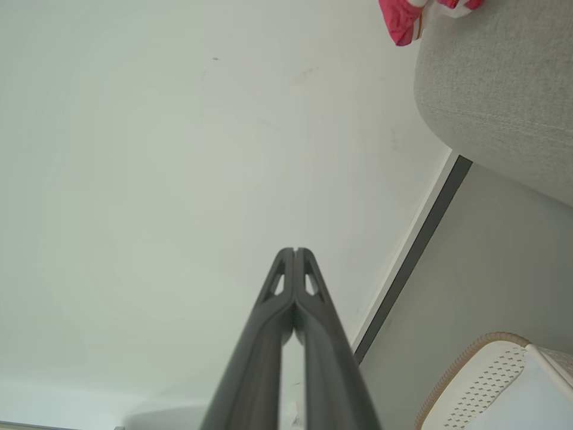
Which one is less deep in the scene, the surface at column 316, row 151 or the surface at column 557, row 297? The surface at column 557, row 297 is nearer the lens.
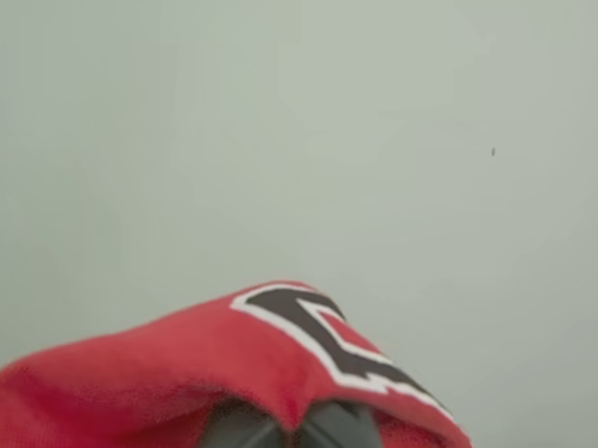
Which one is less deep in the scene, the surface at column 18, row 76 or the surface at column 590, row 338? The surface at column 590, row 338 is nearer the lens.
